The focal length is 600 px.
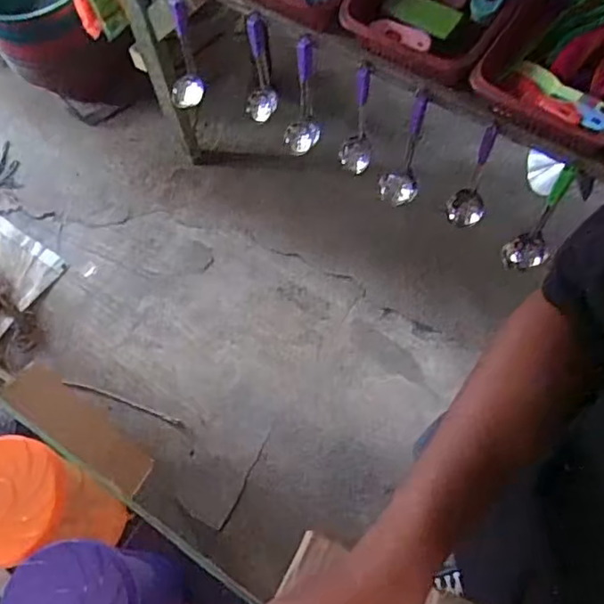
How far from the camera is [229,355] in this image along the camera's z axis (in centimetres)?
150.5

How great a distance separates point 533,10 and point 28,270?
1371mm

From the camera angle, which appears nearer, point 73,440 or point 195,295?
point 73,440

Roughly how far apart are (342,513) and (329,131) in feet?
3.26

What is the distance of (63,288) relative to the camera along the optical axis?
1.59 meters

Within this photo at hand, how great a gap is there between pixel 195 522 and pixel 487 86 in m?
1.06

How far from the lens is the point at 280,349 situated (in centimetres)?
151.1

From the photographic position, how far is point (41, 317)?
1.55 m

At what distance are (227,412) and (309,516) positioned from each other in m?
0.31

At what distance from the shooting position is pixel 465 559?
50.6 cm

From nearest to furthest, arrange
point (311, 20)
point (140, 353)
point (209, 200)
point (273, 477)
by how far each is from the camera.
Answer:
point (311, 20)
point (273, 477)
point (140, 353)
point (209, 200)

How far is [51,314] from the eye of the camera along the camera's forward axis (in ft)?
5.07

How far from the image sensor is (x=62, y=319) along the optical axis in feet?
5.09

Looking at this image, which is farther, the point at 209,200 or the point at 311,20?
the point at 209,200

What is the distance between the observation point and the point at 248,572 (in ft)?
4.31

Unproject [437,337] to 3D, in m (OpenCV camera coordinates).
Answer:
(0.338, 0.087, 1.492)

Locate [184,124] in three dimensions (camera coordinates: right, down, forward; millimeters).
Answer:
(-354, -537, 1814)

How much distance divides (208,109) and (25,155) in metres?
0.59

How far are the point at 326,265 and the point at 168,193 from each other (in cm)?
51.4

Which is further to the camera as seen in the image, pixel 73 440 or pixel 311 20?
pixel 73 440

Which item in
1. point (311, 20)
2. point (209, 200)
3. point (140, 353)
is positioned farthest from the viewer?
point (209, 200)

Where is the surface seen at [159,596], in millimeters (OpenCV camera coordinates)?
(-157, 326, 665)

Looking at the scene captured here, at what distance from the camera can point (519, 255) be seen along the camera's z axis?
43.41 inches
